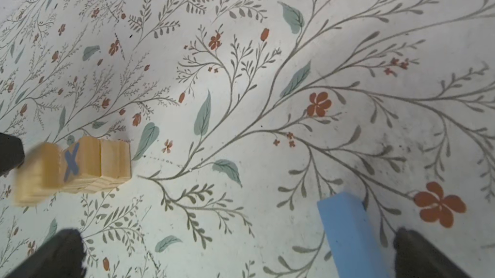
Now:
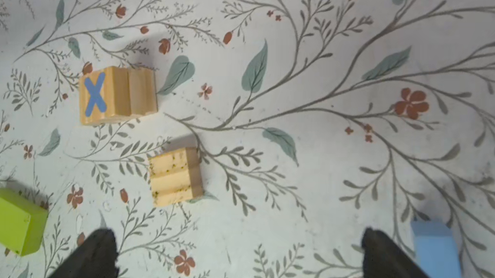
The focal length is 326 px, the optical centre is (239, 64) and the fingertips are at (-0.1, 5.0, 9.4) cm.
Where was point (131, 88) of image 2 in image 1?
[102, 151]
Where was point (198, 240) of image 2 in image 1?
out of view
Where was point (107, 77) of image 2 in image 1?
[81, 144]
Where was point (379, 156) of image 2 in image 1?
[302, 156]
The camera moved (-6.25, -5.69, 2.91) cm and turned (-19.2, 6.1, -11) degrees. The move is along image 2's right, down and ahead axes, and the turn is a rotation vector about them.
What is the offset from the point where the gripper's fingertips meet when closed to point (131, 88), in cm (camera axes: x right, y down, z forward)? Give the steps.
In image 1: (102, 151)
Lens distortion: small
Corrected for the turn = (102, 151) rotated by (19.2, -6.1, 11) degrees = (58, 10)
Parallax in y = 10 − 88 = -78 px
Pixels from centre = 10 − 64 = -54 px
Depth = (focal length × move down − pixels from centre × move ahead) / parallax = (326 × (-5.69) − (-54) × 2.91) / (-78) = (-1854.94 − (-157.14)) / (-78) = -1697.8 / (-78) = 21.8 cm
Right of the camera = (x − centre x) × depth / focal length = (131 − 239) × 21.8 / 326 = -7.2 cm
Down from the camera = (y − centre y) × depth / focal length = (88 − 64) × 21.8 / 326 = 1.6 cm
From the fingertips = (right, down, depth) − fingertips = (-7.2, 1.6, 21.8) − (-0.1, 5.0, 9.4) = (-7.1, -3.4, 12.4) cm
Would closing now pinch that exact spot? no
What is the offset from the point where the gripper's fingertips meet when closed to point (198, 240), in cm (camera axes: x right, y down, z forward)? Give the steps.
In image 1: out of view, so can't triangulate
Estimated depth ≈ 20.6 cm
Right of the camera ≈ -2.6 cm
Down from the camera ≈ 10.4 cm
From the fingertips = (right, down, depth) − fingertips = (-2.6, 10.4, 20.6) − (-0.1, 5.0, 9.4) = (-2.5, 5.4, 11.2) cm
Would closing now pinch that exact spot? no
